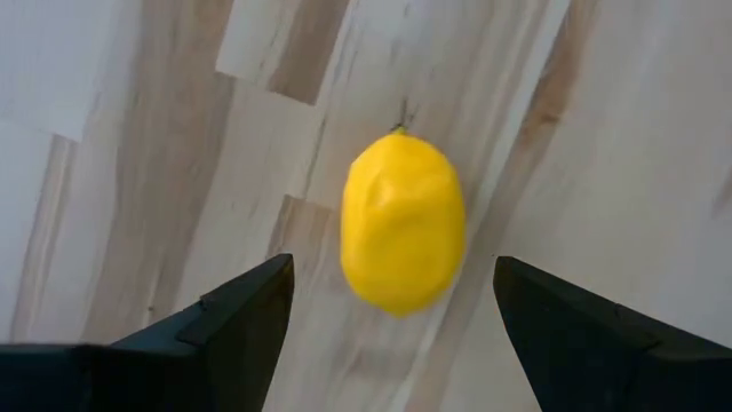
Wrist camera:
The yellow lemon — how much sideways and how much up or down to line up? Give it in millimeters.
1 millimeter right, then 9 millimeters up

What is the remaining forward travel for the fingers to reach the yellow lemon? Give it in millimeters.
~18 millimeters

